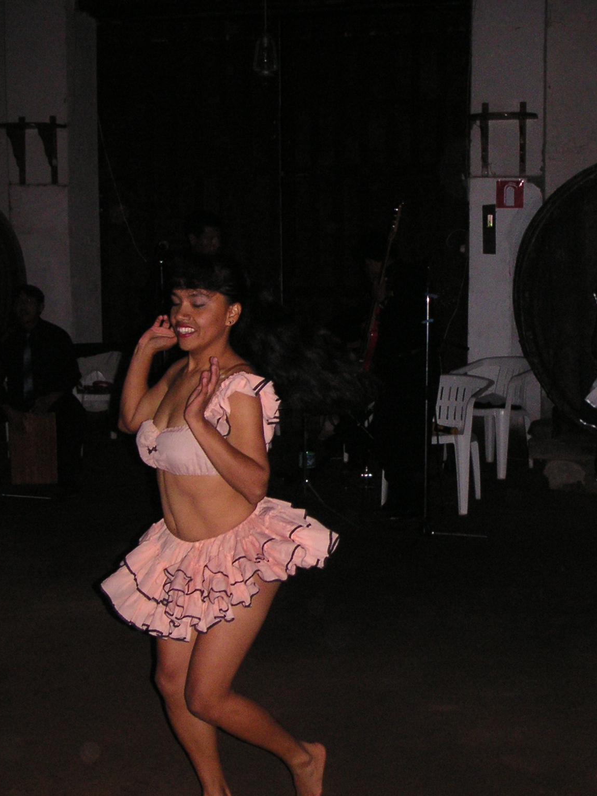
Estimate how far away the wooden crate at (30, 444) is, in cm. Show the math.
Edge pixels: (32, 413), (32, 484)
True span ~ 35.8 cm
Span in pixels = 484 - 413 = 71 px
Focal length ~ 1060 px
Depth = focal length * true span / span in pixels = 1060 * 35.8 / 71 = 534.5 cm
